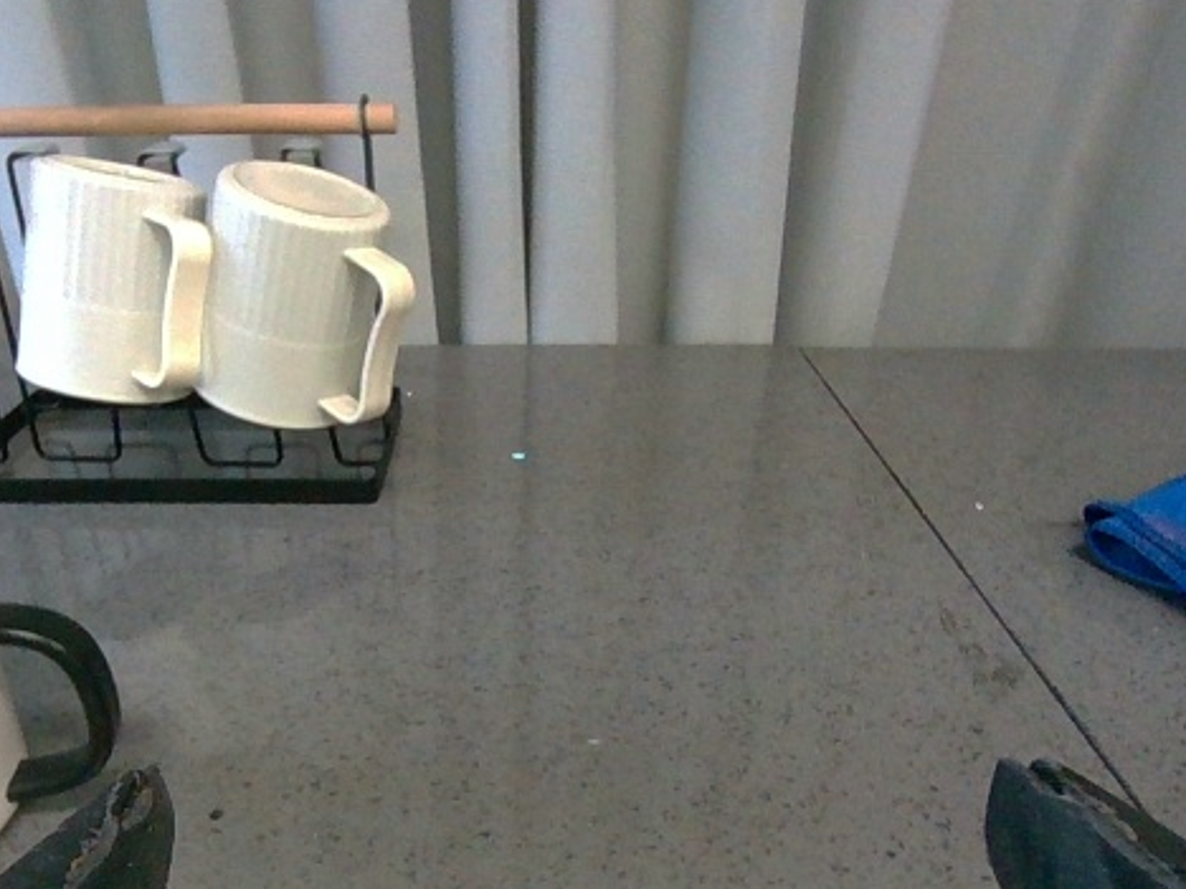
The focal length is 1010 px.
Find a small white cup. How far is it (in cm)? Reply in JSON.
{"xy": [107, 322], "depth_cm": 44.4}
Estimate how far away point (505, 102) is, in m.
0.64
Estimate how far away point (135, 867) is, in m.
0.09
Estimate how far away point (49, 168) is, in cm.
42.3
